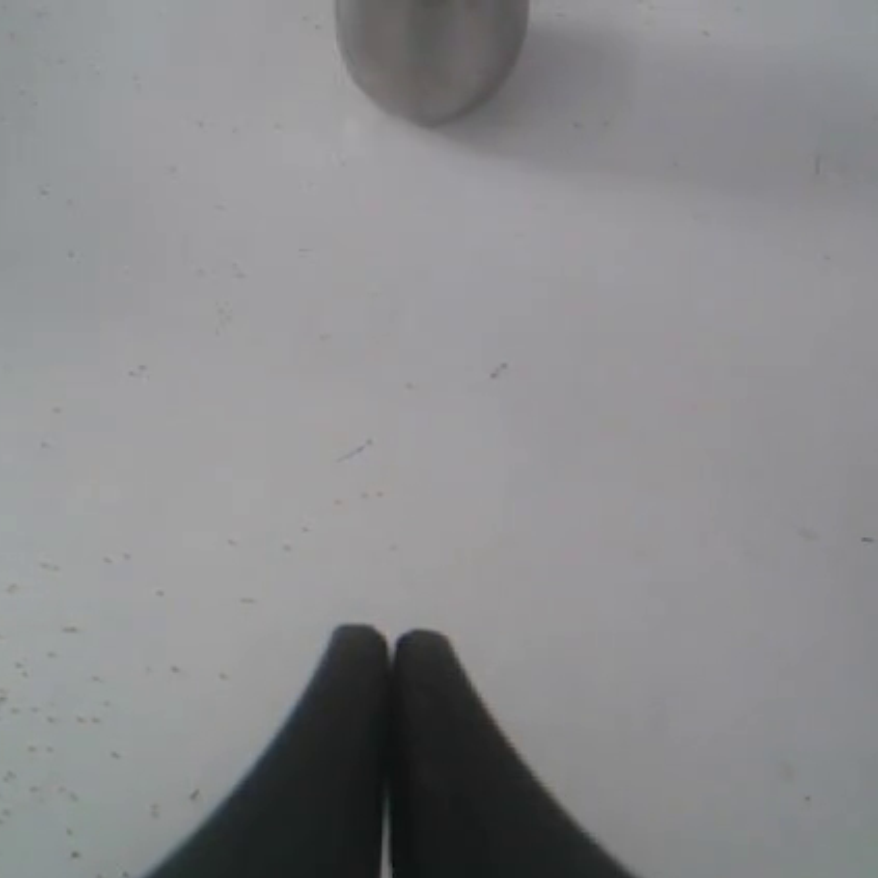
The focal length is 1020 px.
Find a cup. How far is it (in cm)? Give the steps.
Position in the image: (430, 46)
Opposite edges: (343, 63), (515, 63)
Span in the image = 515 - 343 = 172 px
Real span ≈ 6.7 cm
Distance = focal length * real span / span in the image = 1020 * 6.7 / 172 = 39.7 cm
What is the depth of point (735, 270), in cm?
39.7
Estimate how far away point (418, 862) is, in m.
0.080
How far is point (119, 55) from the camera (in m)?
0.427
